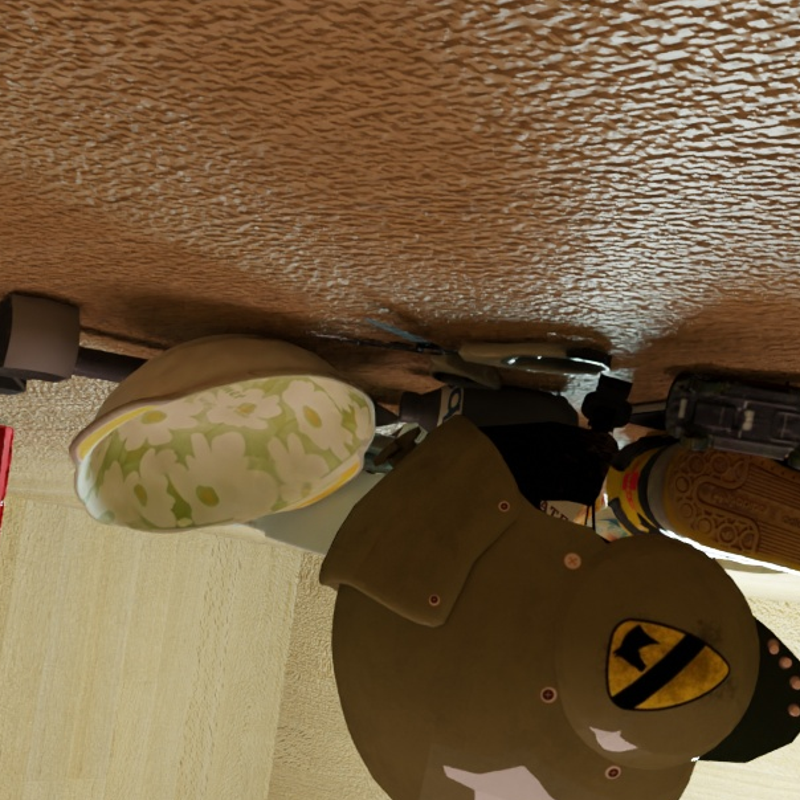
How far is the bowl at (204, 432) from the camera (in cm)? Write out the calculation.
Edge pixels: (70, 451), (376, 412)
Physical size parallel to the image plane ≈ 19.0 cm
Size in the image = √((376 − 70)² + (451 − 412)²) = 308 px
Focal length ≈ 1220 px
Distance from the camera = focal length × physical size / size in the image = 1220 × 19.0 / 308 = 75.3 cm
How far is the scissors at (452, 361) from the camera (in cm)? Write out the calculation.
Edge pixels: (312, 336), (609, 373)
Physical size parallel to the image plane ≈ 16.7 cm
Size in the image = √((609 − 312)² + (373 − 336)²) = 299 px
Distance from the camera = focal length × physical size / size in the image = 1220 × 16.7 / 299 = 68.1 cm
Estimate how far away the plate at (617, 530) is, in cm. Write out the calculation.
Edge pixels: (596, 509), (772, 574)
Physical size parallel to the image plane ≈ 15.8 cm
Size in the image = √((772 − 596)² + (574 − 509)²) = 188 px
Distance from the camera = focal length × physical size / size in the image = 1220 × 15.8 / 188 = 102.5 cm
